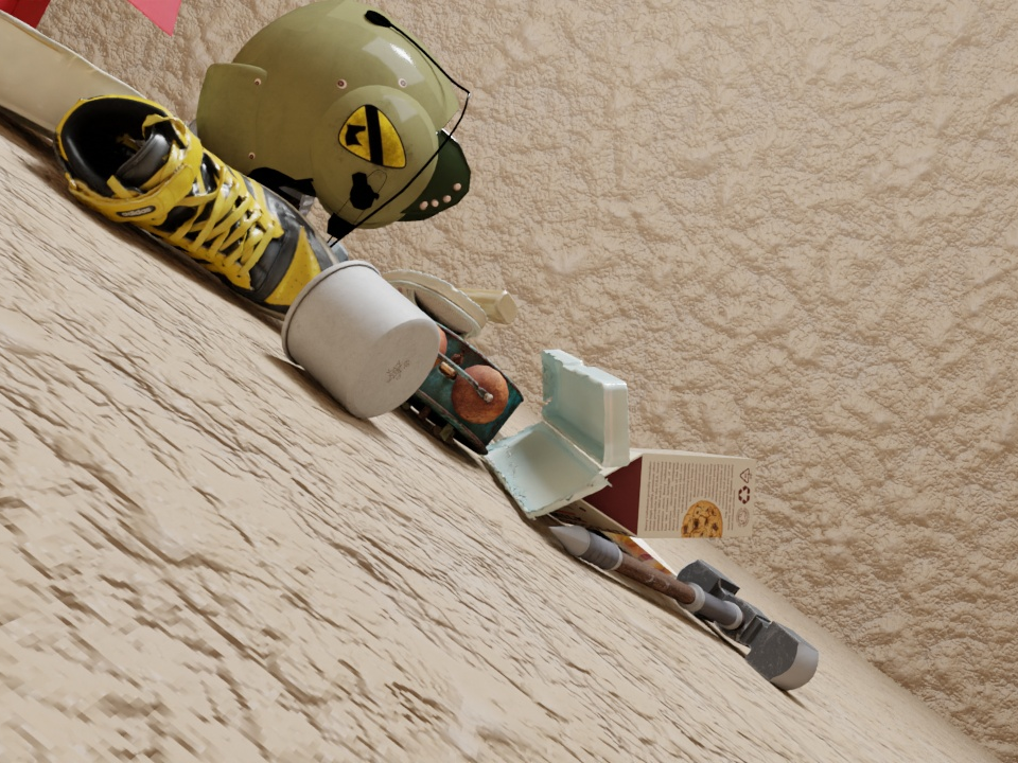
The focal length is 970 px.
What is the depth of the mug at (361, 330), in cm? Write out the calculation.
Opposite edges: (303, 288), (416, 391)
True size across the view ≈ 10.2 cm
Apparent size = sqrt((416 - 303)^2 + (391 - 288)^2) = 153 px
Depth = focal length * true size / apparent size = 970 * 10.2 / 153 = 64.7 cm
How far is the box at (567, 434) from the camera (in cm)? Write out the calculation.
Opposite edges: (607, 373), (527, 516)
True size across the view ≈ 13.6 cm
Apparent size = sqrt((607 - 527)^2 + (516 - 373)^2) = 164 px
Depth = focal length * true size / apparent size = 970 * 13.6 / 164 = 80.4 cm
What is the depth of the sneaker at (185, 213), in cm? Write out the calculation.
Opposite edges: (64, 115), (322, 271)
True size across the view ≈ 21.8 cm
Apparent size = sqrt((322 - 64)^2 + (271 - 115)^2) = 301 px
Depth = focal length * true size / apparent size = 970 * 21.8 / 301 = 70.3 cm
